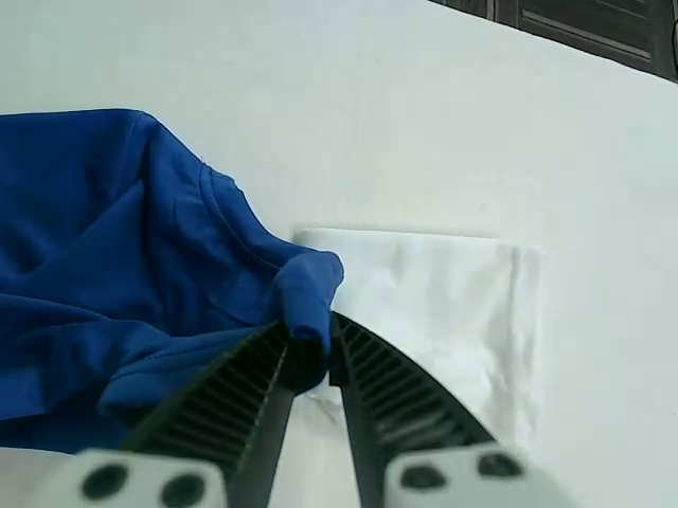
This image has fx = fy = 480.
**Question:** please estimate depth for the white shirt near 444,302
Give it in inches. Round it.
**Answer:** 12 inches.

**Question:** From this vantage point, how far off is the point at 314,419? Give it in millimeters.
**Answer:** 291 millimeters.

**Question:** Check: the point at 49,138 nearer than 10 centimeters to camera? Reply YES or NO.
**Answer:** NO.

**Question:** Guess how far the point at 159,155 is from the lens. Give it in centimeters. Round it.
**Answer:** 29 centimeters.

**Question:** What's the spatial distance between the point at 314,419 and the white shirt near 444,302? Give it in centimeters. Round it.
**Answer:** 11 centimeters.

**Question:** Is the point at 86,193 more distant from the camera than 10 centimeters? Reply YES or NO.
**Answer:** YES.

